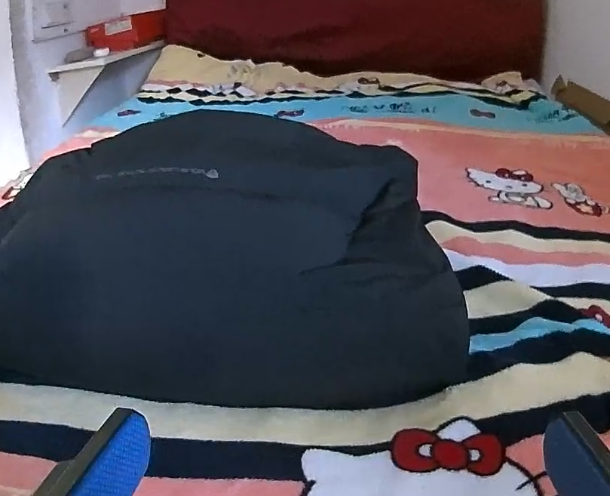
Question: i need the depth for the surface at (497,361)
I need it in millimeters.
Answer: 355 mm

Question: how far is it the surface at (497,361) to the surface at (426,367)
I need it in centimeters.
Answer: 7.7 cm

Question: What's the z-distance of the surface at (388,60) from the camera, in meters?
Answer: 1.611 m

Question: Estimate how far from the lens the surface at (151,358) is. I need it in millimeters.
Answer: 320 mm

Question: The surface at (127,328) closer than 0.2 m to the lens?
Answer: no

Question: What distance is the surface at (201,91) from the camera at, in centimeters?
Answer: 144.4 cm

